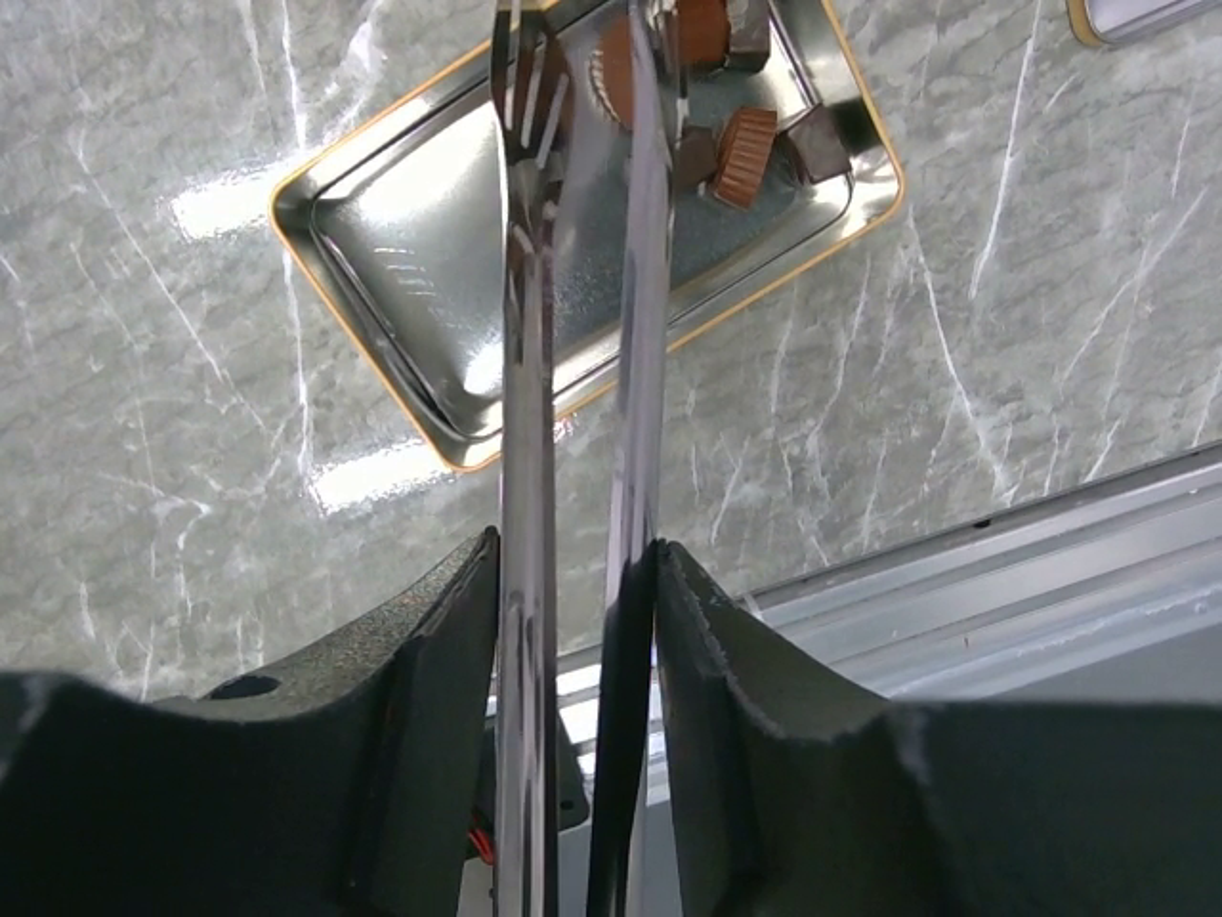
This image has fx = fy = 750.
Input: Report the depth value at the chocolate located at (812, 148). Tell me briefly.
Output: Looking through the camera, the chocolate located at (812, 148) is about 27 cm away.
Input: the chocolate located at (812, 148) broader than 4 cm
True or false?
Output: false
